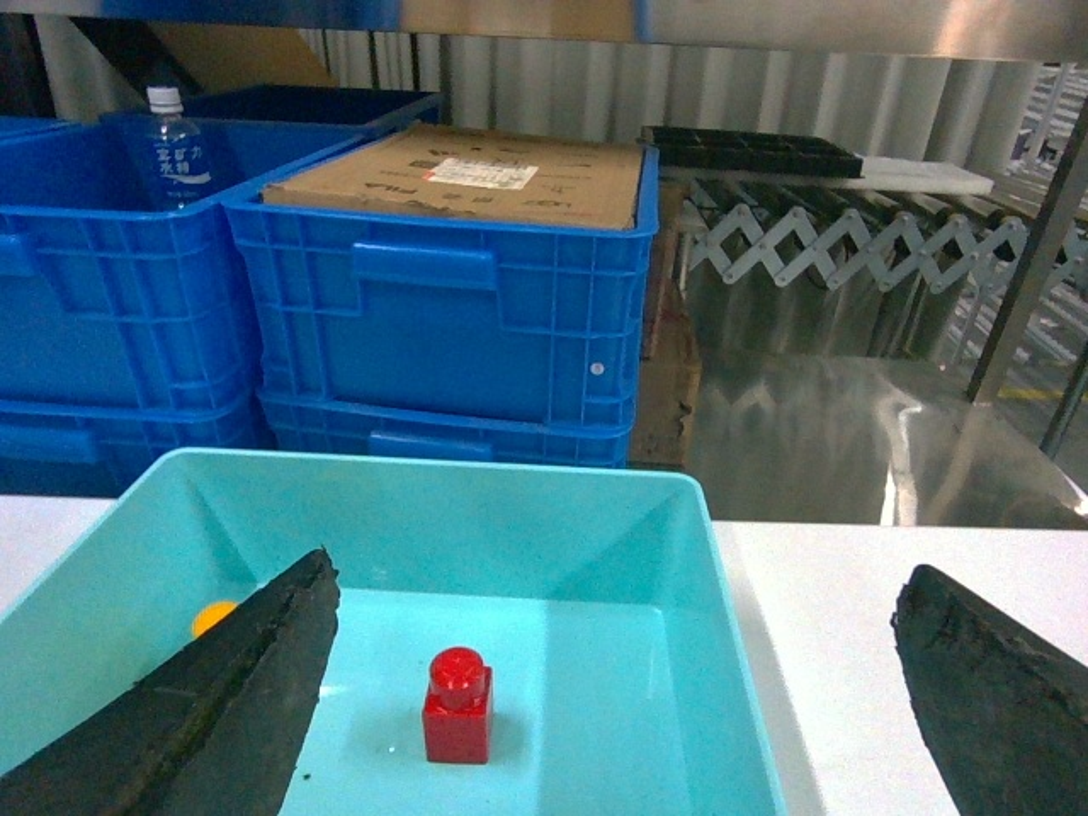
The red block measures 3.1 cm across.
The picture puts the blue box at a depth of 41.2 cm.
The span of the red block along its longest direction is 6.0 cm.
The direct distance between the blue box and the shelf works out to 119.1 cm.
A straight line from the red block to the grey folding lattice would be 133.0 cm long.
